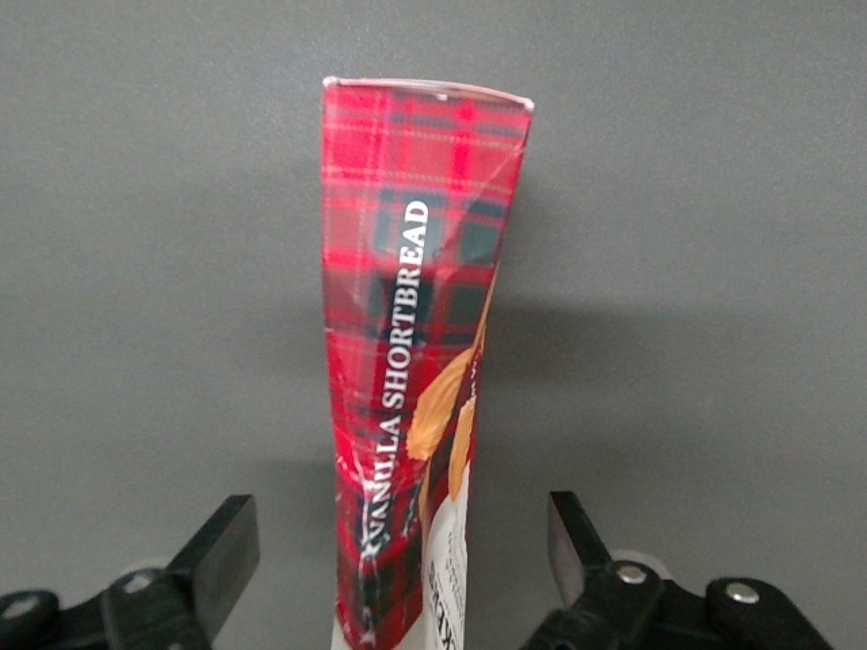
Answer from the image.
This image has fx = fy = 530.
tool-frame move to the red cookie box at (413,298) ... 0.7cm to the right, then 6.8cm up, then 4.8cm back
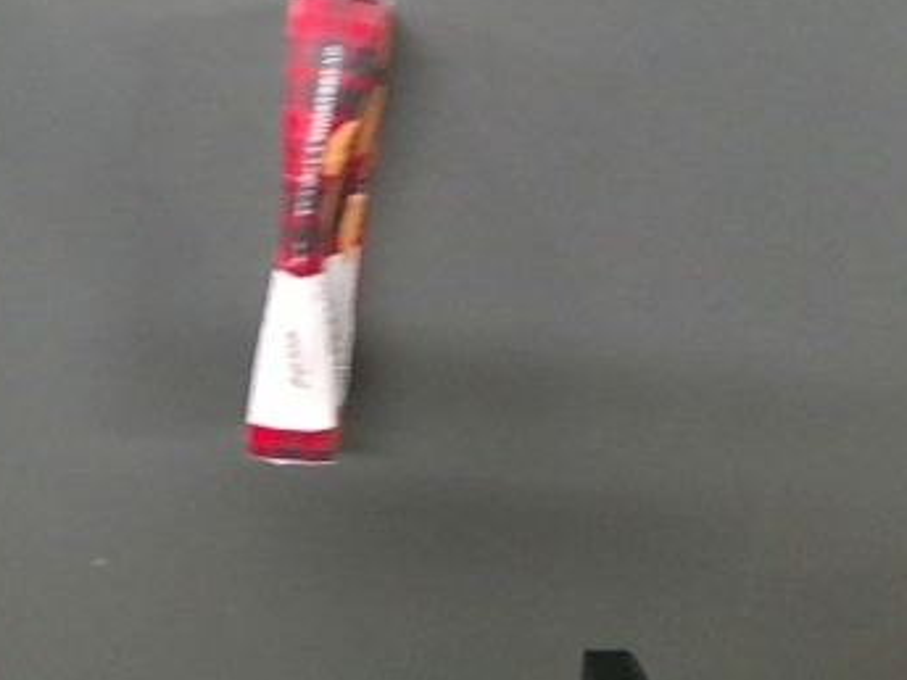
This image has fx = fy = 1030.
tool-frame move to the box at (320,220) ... 0.1cm to the right, then 5.5cm up, then 29.2cm forward
